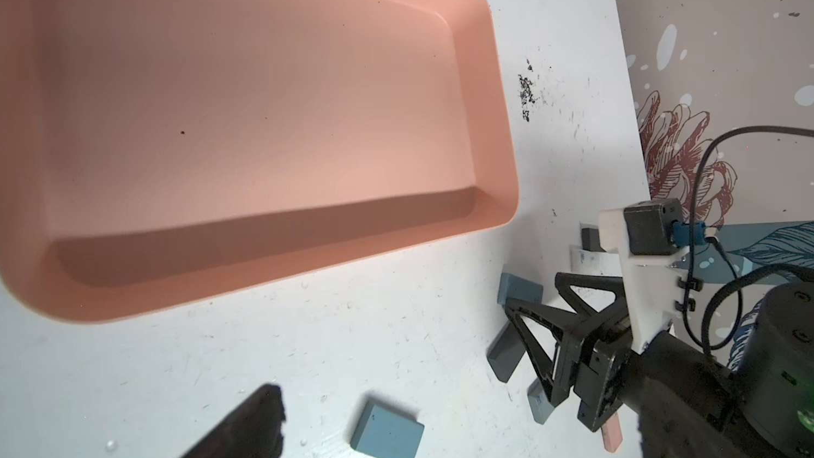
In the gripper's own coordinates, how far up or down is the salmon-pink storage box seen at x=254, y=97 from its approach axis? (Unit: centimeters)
up 3.8
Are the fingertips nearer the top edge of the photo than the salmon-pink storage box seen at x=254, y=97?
no
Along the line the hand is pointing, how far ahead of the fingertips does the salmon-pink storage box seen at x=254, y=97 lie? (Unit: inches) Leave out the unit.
5.9
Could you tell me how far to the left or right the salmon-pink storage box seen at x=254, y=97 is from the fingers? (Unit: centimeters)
left 11.7
